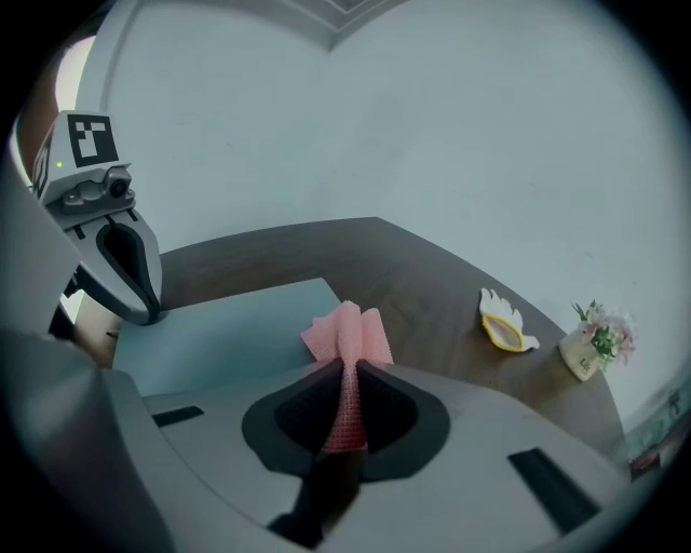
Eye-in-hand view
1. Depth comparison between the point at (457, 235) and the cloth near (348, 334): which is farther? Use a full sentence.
Between the point at (457, 235) and the cloth near (348, 334), the more distant from the lens is the point at (457, 235).
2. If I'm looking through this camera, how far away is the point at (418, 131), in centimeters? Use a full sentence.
The point at (418, 131) has a depth from the camera of 43.9 cm.
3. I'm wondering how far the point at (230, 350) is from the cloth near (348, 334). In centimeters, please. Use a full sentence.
Going straight from the cloth near (348, 334) to the point at (230, 350) covers 9.4 cm.
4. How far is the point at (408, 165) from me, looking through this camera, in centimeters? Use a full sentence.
The camera sees the point at (408, 165) at a depth of 50.8 cm.
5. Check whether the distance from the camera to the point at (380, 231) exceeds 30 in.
no
